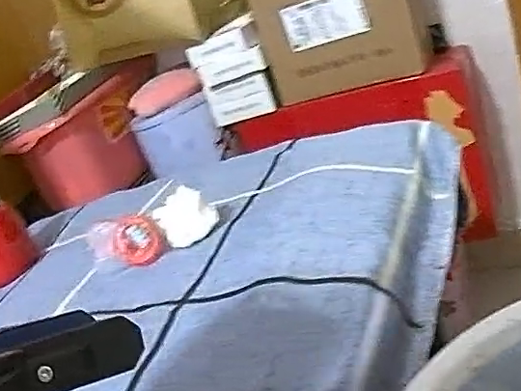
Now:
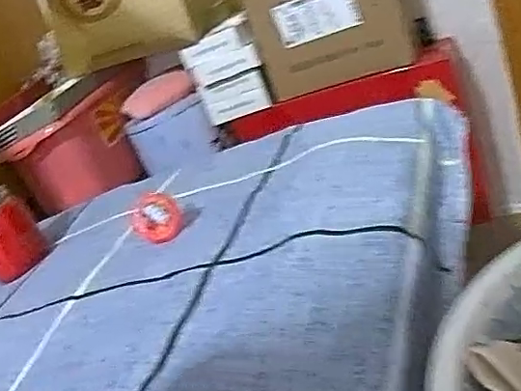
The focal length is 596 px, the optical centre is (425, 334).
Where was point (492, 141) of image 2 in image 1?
[503, 154]
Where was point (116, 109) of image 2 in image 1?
[123, 104]
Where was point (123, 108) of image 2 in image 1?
[130, 103]
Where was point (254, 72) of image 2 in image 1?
[260, 75]
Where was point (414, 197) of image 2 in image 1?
[392, 241]
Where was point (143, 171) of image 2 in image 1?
[147, 170]
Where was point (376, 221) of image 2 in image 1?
[346, 270]
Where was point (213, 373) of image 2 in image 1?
out of view
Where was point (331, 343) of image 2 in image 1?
out of view
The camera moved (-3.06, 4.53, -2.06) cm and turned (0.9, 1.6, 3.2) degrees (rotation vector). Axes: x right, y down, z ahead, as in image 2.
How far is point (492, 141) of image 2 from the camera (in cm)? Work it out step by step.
Match in image 1: (503, 154)
Lens distortion: too large to triangulate
Depth ≈ 113.1 cm
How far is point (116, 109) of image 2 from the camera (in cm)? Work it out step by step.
Match in image 1: (123, 104)
Lens distortion: too large to triangulate
Depth ≈ 99.7 cm
